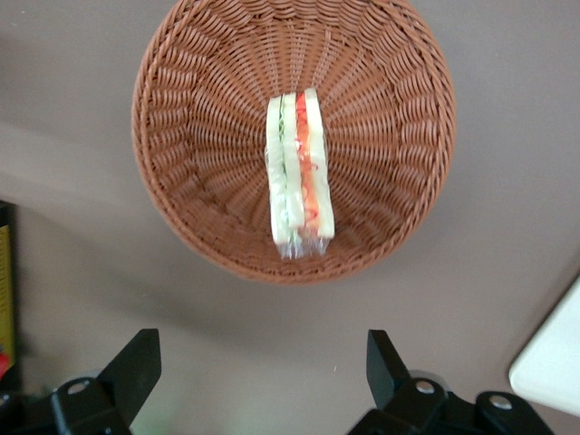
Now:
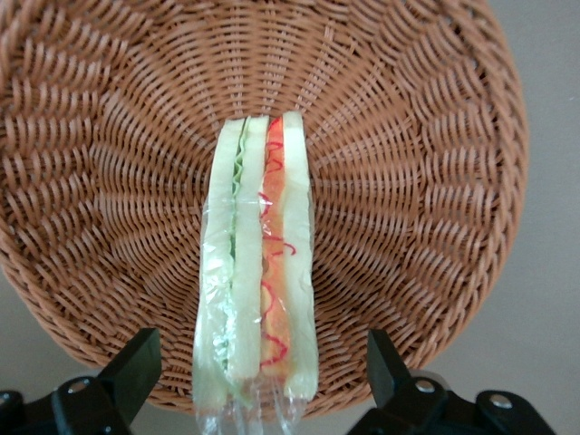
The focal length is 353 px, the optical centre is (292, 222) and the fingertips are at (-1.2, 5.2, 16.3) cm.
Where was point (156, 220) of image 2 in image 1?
[232, 166]
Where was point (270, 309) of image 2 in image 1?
[307, 196]
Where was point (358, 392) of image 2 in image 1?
[367, 258]
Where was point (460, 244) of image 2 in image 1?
[422, 159]
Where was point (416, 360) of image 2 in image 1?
[400, 234]
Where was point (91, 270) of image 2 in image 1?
[197, 201]
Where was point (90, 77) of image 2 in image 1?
[186, 82]
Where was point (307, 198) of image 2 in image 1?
[322, 138]
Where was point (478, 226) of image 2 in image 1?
[430, 146]
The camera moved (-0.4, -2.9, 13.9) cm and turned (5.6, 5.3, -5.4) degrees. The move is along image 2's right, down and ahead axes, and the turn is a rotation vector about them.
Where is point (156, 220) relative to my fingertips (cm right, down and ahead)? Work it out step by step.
Match in image 1: (232, 166)
Lens distortion: small
Without the rotation = (232, 166) rotated by (-5.6, -5.3, 5.4) degrees = (203, 193)
Disparity in x = 203 - 156 = 47 px
Pixels from centre = 203 - 292 = -89 px
Depth = (focal length × move right - pixels from centre × move ahead) / disparity = (353 × (-0.4) - (-89) × 13.9) / 47 = (-141.2 - (-1237.1)) / 47 = 1095.9 / 47 = 23.3 cm
Right of the camera = (x - centre x) × depth / focal length = (156 - 292) × 23.3 / 353 = -9.0 cm
Down from the camera = (y - centre y) × depth / focal length = (220 - 222) × 23.3 / 353 = -0.1 cm
From the fingertips = (right, down, depth) - fingertips = (-9.0, -0.1, 23.3) - (-1.2, 5.2, 16.3) = (-7.8, -5.3, 7.0) cm
Between the fingers? no
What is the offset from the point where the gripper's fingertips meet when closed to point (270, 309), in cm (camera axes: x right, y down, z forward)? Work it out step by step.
Match in image 1: (307, 196)
Lens distortion: small
Without the rotation = (307, 196) rotated by (-5.6, -5.3, 5.4) degrees = (275, 231)
Disparity in y = 231 - 309 = -78 px
Pixels from centre = 231 - 222 = 9 px
Depth = (focal length × move down - pixels from centre × move ahead) / disparity = (353 × (-2.9) - 9 × 13.9) / (-78) = (-1023.7 - 125.1) / (-78) = -1148.8 / (-78) = 14.7 cm
Right of the camera = (x - centre x) × depth / focal length = (270 - 292) × 14.7 / 353 = -0.9 cm
Down from the camera = (y - centre y) × depth / focal length = (309 - 222) × 14.7 / 353 = 3.6 cm
From the fingertips = (right, down, depth) - fingertips = (-0.9, 3.6, 14.7) - (-1.2, 5.2, 16.3) = (0.3, -1.6, -1.6) cm
Between the fingers? no
